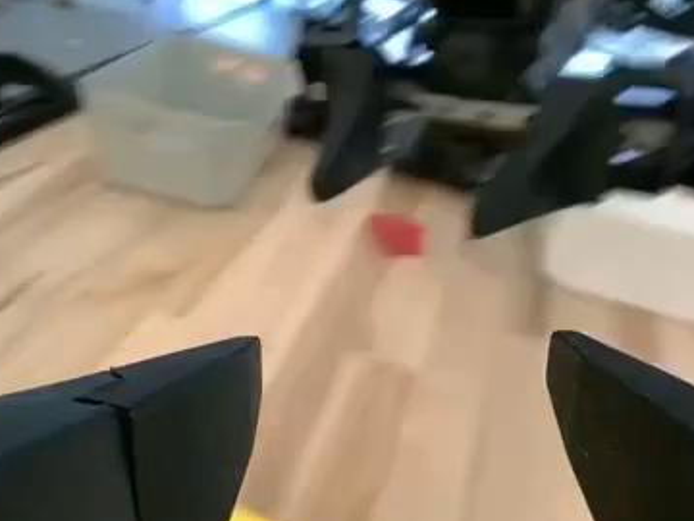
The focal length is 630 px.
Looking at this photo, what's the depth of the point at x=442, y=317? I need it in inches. 18.6in
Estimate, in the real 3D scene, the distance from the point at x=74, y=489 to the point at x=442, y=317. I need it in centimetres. 43.2cm
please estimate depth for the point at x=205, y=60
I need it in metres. 0.647m
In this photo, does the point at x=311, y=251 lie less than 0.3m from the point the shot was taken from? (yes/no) no
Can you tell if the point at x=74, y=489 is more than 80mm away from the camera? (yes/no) no
